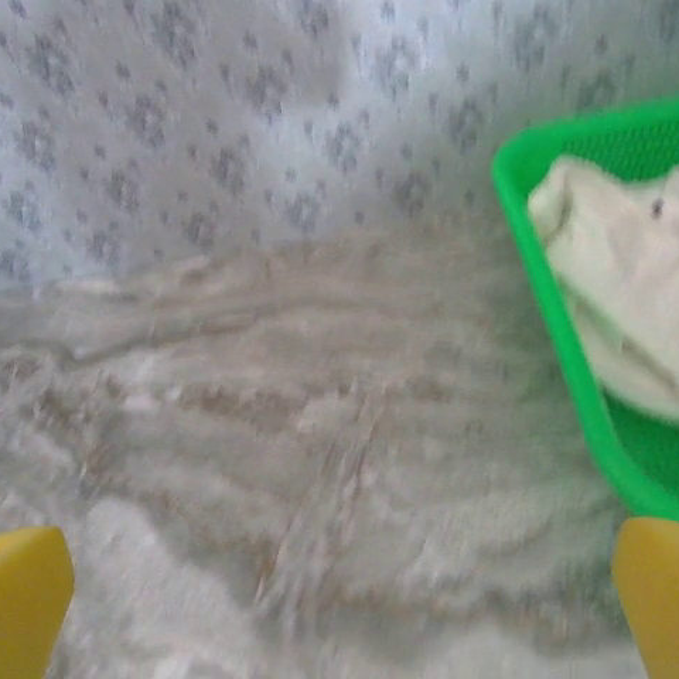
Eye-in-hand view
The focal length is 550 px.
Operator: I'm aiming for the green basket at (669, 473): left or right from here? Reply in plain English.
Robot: To grasp the green basket, the jaws have to slide right.
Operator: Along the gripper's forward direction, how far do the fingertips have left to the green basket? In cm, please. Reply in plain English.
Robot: Depth-wise, along the approach, the green basket lies in front of the fingers by 21 cm.
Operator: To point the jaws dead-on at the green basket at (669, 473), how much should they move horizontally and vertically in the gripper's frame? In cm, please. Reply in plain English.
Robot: In the gripper's own frame, pointing the fingers straight at the green basket at (669, 473) calls for a shift of 22 cm right and 16 cm down.
